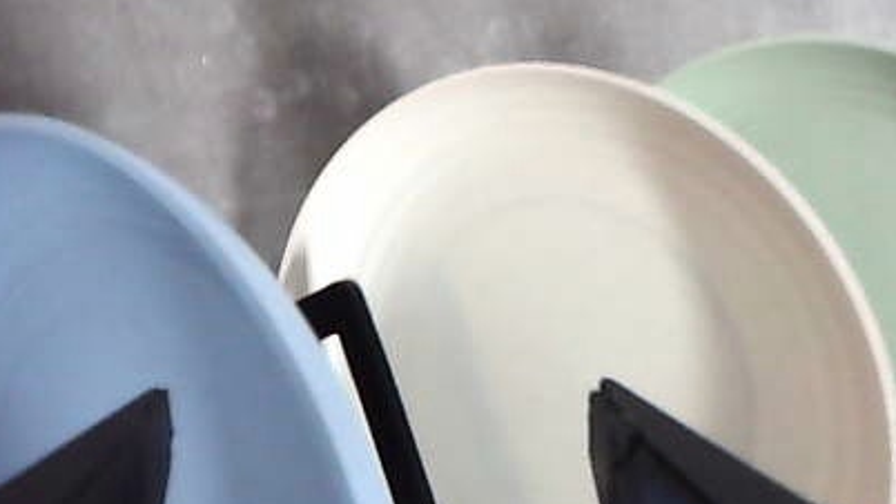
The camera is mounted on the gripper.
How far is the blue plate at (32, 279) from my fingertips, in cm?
Around 14.1 centimeters

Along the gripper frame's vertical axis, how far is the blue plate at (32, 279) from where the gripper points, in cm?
2.7 centimeters down

